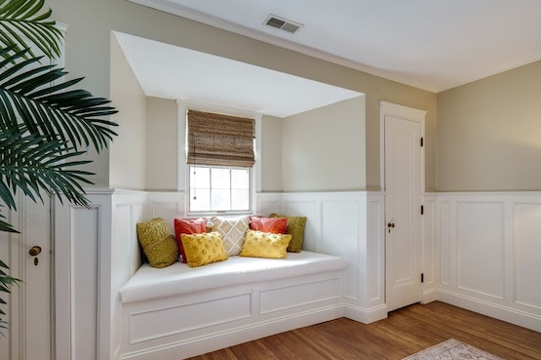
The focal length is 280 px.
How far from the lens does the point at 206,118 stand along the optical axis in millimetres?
3195

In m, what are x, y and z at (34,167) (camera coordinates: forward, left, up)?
(1.01, 0.87, 0.05)

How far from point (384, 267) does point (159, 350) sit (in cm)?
217

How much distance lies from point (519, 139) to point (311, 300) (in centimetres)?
250

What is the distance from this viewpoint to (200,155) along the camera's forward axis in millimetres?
3158

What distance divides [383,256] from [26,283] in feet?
9.28

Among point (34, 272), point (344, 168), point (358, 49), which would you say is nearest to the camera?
point (34, 272)

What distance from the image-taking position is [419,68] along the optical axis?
2.90m

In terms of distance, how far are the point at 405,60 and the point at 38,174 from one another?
2.89 metres

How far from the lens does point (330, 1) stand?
190 centimetres

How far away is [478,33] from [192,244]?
2.84 meters

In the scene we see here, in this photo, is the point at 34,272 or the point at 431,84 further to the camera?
the point at 431,84

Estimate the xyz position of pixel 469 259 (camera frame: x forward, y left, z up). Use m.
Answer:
(3.12, -2.13, -0.86)

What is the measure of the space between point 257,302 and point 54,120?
1955 millimetres

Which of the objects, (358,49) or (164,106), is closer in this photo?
(358,49)

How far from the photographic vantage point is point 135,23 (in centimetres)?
181

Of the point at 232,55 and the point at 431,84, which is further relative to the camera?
the point at 431,84

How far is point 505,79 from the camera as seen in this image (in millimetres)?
2951

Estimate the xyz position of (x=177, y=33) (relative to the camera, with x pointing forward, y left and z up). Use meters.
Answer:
(1.94, 0.63, 0.99)

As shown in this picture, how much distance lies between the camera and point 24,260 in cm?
145

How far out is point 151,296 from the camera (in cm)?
190

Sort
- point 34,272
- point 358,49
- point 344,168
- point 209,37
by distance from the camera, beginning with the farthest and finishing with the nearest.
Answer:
point 344,168 > point 358,49 > point 209,37 > point 34,272

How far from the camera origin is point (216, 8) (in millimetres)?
1932
